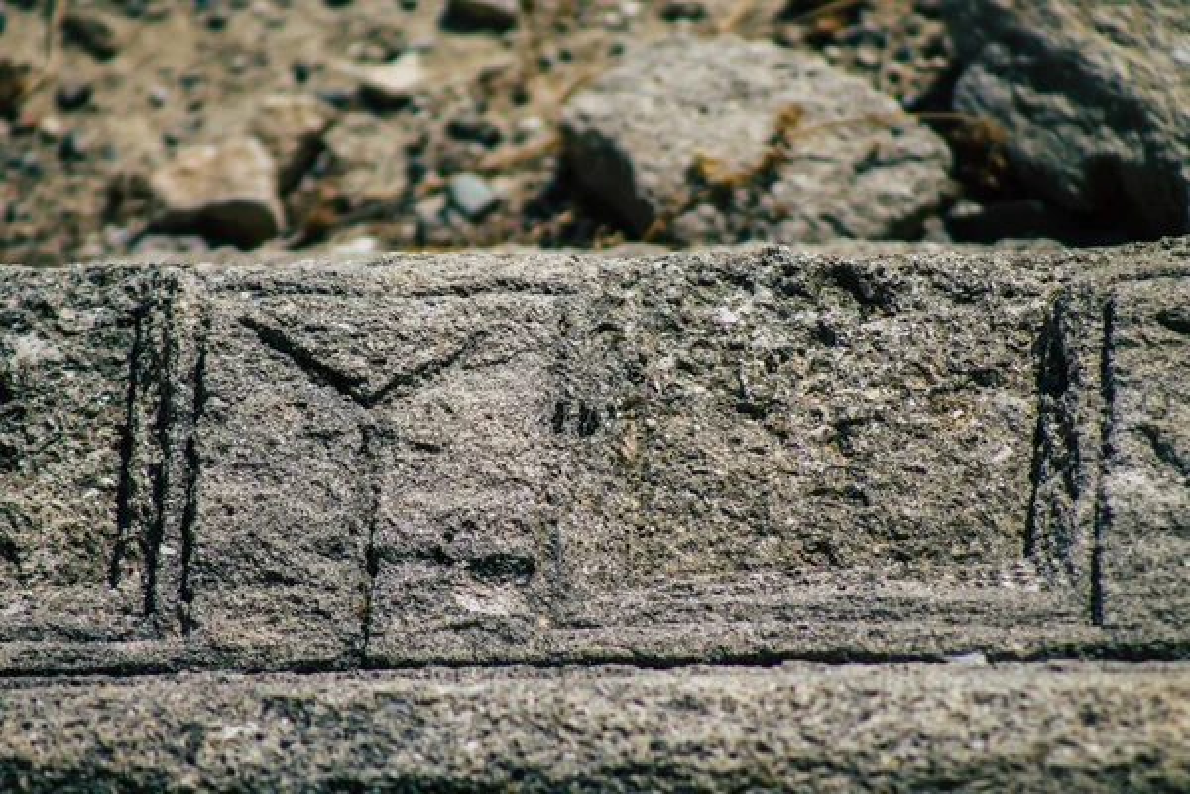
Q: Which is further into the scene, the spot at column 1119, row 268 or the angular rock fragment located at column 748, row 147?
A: I think the angular rock fragment located at column 748, row 147.
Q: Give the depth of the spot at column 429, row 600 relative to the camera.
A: The depth is 100.3 cm.
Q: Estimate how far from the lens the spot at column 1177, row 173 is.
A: That's 112.6 cm.
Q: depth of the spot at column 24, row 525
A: Roughly 104.4 cm.
